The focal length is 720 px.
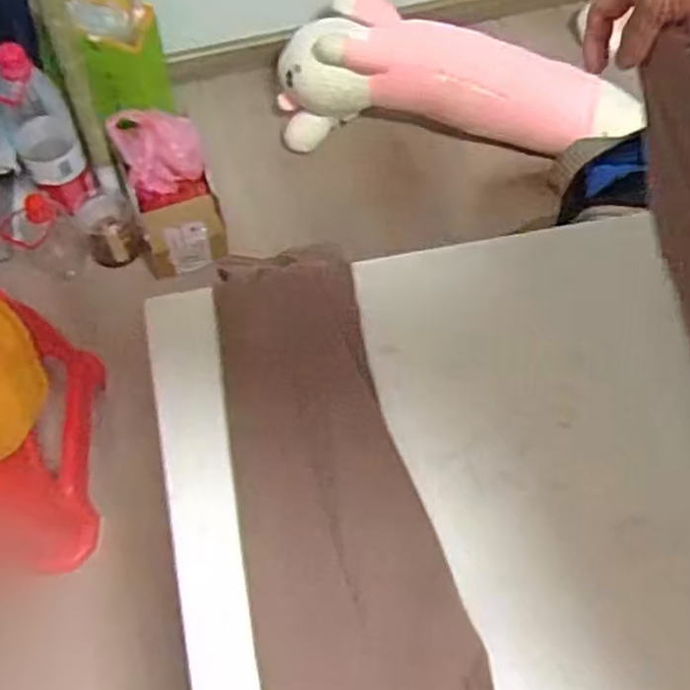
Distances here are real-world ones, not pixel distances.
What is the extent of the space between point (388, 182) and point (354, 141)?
0.096 meters

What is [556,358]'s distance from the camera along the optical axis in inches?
22.73

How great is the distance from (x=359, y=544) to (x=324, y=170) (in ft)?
3.019

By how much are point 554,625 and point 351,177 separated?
0.983 m

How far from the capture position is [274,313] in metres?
0.580

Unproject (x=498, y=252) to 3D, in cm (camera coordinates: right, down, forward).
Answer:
(13.4, -8.1, 64.2)

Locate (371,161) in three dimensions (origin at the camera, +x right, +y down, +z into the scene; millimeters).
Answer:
(48, -330, 1321)

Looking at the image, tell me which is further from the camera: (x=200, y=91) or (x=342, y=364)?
(x=200, y=91)

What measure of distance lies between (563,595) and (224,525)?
0.795 feet

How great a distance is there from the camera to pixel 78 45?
100.5cm

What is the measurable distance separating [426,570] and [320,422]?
13.7 centimetres

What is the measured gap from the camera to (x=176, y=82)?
1.304 meters

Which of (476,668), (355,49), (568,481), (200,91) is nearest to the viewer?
(476,668)

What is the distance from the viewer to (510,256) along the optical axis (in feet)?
2.092

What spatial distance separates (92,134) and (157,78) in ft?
0.420

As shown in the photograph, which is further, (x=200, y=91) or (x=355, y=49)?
(x=200, y=91)

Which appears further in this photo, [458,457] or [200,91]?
[200,91]

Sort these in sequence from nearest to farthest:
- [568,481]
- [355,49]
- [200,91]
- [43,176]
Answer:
1. [568,481]
2. [43,176]
3. [355,49]
4. [200,91]

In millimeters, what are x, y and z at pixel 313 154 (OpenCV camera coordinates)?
(-57, -340, 1301)

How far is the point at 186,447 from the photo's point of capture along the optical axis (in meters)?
0.541

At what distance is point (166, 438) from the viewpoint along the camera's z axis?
0.543 metres

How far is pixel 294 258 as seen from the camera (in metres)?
0.642

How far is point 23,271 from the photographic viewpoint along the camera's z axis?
1070 mm
